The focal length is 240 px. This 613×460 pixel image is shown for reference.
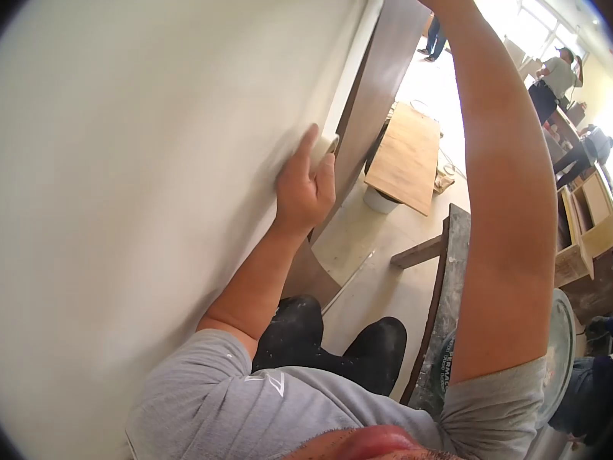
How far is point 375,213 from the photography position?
3.838ft

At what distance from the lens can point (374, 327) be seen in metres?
0.642

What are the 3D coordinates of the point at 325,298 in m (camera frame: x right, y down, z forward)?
(0.081, 0.289, 0.970)

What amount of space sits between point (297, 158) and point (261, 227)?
0.154 metres

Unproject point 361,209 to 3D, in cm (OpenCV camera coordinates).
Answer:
(27.6, -10.5, 116.4)

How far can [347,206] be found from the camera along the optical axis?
1.173 m

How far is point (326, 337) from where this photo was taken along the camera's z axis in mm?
891

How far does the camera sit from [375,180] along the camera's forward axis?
2.484 ft

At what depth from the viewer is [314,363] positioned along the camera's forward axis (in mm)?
495

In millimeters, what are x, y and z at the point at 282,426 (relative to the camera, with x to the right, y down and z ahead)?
(-22, 190, 168)

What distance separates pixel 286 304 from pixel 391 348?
34.1cm

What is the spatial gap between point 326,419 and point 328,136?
355 mm

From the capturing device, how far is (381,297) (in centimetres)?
99.6

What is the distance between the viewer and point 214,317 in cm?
33.5

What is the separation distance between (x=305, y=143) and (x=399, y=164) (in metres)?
0.622

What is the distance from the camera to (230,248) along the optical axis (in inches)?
13.96
